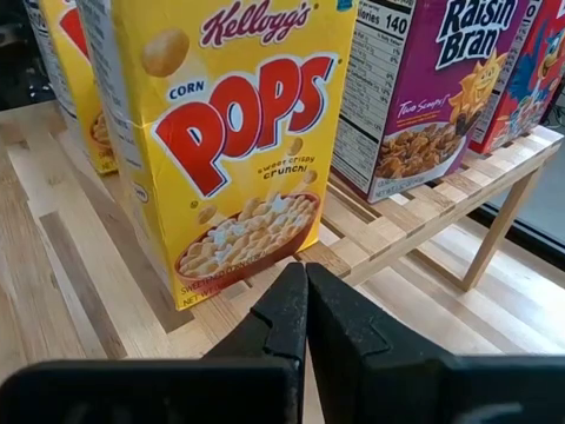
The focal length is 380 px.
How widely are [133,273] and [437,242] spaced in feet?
1.151

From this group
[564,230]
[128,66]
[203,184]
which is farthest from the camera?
[564,230]

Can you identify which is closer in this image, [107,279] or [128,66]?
[128,66]

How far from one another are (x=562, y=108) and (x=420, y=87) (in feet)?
10.462

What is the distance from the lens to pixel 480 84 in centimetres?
19.1

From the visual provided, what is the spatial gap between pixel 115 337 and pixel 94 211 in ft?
0.257

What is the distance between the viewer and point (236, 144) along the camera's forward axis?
11.8cm

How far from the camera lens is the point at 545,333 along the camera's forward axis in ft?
1.140

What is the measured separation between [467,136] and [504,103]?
0.113 feet

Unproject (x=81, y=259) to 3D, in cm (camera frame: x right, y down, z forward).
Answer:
(-9.0, 2.1, 16.7)

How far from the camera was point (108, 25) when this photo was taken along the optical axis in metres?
0.083

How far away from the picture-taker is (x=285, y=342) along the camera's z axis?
0.062 meters

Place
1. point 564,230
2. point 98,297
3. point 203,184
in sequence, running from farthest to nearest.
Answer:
1. point 564,230
2. point 98,297
3. point 203,184

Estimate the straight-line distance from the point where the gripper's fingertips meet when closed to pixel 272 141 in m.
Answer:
0.047

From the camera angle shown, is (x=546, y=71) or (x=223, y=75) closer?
(x=223, y=75)

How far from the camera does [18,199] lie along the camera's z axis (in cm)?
19.6

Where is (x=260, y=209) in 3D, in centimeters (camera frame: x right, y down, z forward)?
(-0.8, -0.1, 14.2)

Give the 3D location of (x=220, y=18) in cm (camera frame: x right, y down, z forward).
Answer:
(-1.5, -4.8, 9.3)

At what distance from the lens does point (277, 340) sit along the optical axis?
0.206ft

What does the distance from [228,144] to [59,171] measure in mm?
152

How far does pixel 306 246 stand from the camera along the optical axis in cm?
17.8

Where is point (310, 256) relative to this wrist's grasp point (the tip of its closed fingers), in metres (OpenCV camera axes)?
(0.005, 0.001, 0.066)

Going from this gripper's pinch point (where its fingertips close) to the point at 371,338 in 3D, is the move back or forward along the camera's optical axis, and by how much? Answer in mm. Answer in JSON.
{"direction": "back", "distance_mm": 45}

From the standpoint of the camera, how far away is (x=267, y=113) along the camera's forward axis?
12.0cm

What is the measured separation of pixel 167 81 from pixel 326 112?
0.060 meters

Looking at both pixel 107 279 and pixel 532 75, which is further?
pixel 532 75

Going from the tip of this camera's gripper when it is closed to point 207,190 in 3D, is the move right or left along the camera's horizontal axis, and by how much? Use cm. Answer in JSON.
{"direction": "left", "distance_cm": 3.1}
